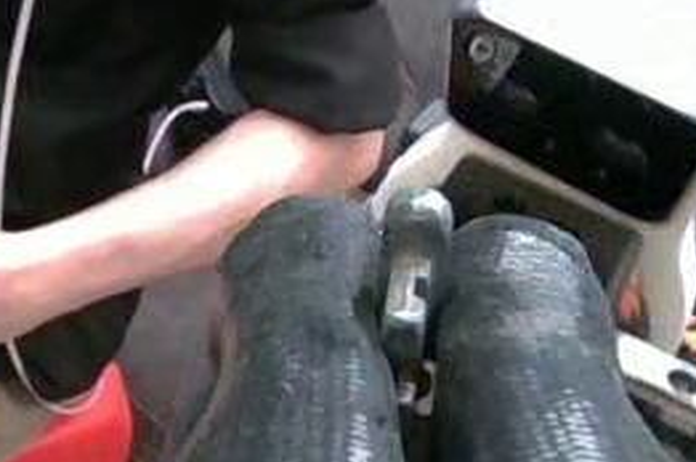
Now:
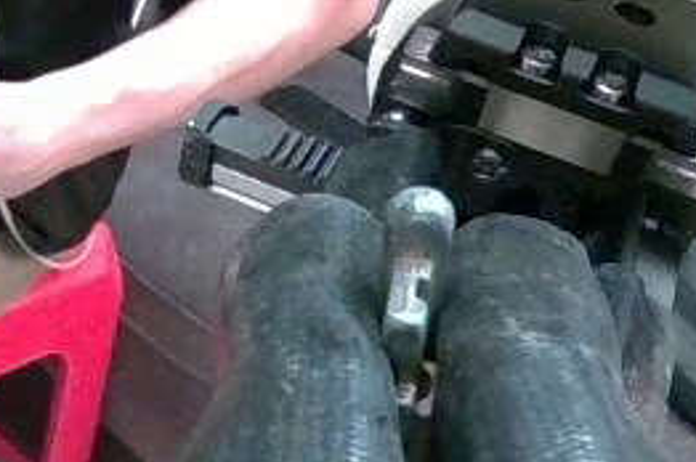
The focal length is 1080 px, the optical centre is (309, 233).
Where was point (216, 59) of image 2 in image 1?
[219, 211]
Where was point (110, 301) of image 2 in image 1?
[119, 443]
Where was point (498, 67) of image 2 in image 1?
moved
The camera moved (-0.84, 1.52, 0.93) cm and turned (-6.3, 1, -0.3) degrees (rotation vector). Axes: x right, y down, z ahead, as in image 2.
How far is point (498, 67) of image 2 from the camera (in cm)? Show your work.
Same point in image 1: it moved, so can't triangulate
Depth: about 15.1 cm
